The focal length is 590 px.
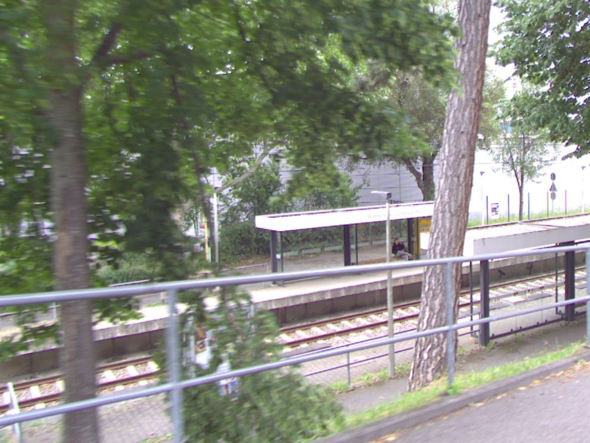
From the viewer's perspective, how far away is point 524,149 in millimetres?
39307

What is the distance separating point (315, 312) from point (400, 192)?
25.9m

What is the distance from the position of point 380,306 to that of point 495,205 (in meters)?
25.5

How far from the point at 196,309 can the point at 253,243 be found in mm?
15461

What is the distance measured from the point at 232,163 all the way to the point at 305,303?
18.1 metres

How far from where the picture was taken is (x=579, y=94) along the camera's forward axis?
51.1ft

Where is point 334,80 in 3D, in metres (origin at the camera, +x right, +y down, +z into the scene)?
(0.27, -0.93, 3.96)

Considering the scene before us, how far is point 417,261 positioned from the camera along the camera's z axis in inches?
145

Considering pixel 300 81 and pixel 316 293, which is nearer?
pixel 300 81

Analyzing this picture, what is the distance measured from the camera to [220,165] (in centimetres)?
501

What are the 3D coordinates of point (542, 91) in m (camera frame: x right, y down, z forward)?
(6.27, -3.17, 14.31)

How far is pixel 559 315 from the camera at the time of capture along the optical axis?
17.0 meters

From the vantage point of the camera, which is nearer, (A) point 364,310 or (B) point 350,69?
(B) point 350,69

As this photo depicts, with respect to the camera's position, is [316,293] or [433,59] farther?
[316,293]

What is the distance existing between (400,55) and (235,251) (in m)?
32.1

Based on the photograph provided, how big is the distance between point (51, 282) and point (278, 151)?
6.78 feet

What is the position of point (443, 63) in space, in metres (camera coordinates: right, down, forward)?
(0.91, -0.93, 3.50)

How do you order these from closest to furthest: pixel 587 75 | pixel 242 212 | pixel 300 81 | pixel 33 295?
pixel 300 81 → pixel 33 295 → pixel 587 75 → pixel 242 212

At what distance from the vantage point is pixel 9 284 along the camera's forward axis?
4.22 m

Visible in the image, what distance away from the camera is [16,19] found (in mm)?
3371

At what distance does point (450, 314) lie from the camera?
21.7 metres

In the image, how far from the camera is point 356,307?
24.0 metres

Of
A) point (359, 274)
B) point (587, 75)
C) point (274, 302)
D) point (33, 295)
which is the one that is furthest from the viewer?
point (359, 274)
